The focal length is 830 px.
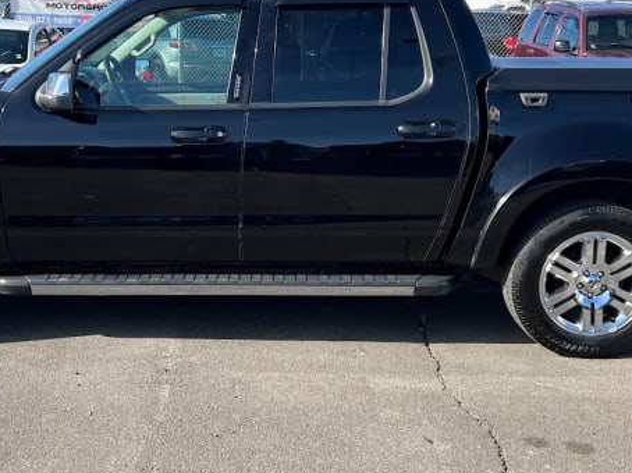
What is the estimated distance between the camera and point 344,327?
15.6 feet

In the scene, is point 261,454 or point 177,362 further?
point 177,362

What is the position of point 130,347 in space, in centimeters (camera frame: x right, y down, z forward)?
(-98, 58, 438)

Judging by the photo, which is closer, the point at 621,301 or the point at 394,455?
the point at 394,455

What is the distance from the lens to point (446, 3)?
422 cm

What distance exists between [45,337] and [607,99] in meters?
3.17

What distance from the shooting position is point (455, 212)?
13.9ft

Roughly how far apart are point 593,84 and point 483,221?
2.82ft

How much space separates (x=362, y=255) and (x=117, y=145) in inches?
53.4

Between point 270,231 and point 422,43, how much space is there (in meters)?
1.22

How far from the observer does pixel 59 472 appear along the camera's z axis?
10.5 feet

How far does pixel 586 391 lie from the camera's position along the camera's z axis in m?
4.03

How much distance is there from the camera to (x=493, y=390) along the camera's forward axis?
4.00 metres

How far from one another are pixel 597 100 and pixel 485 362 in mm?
1426

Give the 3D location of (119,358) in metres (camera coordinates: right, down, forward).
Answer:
(-1.01, 0.62, 4.23)

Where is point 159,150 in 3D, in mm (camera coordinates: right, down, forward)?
(-770, -421, 4039)

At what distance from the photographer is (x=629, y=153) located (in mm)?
4125

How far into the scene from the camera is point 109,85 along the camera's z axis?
13.6 ft

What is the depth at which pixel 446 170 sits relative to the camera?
4145 millimetres

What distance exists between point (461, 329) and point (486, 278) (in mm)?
408

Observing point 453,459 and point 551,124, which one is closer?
point 453,459
